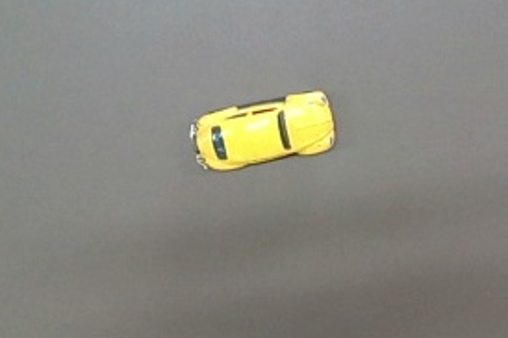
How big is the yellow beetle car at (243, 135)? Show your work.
Physical span ≈ 11.0 cm
Edge pixels: (192, 145), (333, 119)
Span in pixels = √((333 − 192)² + (145 − 119)²) = 143 px
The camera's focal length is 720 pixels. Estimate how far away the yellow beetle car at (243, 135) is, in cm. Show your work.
Depth = focal length × physical span ÷ span in pixels = 720 × 11.0 ÷ 143 = 55.4 cm
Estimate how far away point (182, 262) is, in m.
0.587
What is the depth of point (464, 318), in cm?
60.3
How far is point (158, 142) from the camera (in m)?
0.568
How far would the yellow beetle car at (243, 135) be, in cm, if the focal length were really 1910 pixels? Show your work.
Depth = focal length × physical span ÷ span in pixels = 1910 × 11.0 ÷ 143 = 146.9 cm
